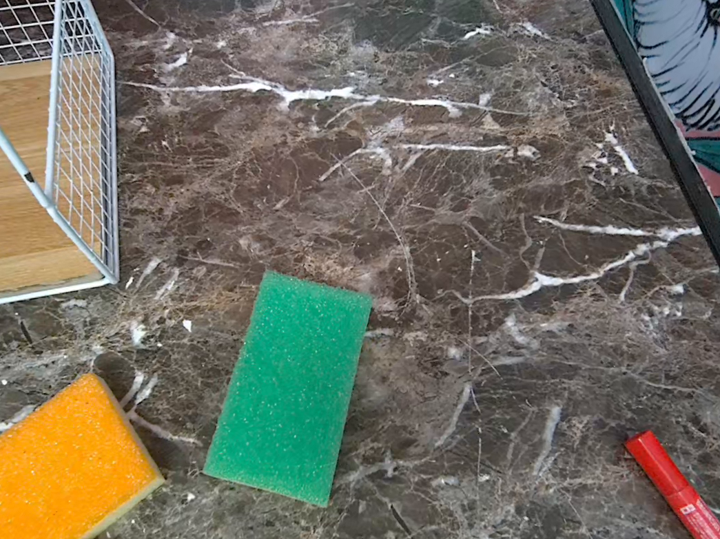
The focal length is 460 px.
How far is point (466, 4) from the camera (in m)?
0.42
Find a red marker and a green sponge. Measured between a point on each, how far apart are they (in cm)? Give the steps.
Red marker: pixel (708, 533), depth ≈ 24.2 cm
Green sponge: pixel (289, 389), depth ≈ 26.1 cm
Offset in the image plane ≈ 23.0 cm
Depth offset = 26.1 - 24.2 = 1.9 cm
Total distance = √(offset in the image plane² + depth offset²) = √(23.0² + 1.9²) = 23.1 cm
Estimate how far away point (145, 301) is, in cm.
30.0
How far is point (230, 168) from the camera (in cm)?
34.2
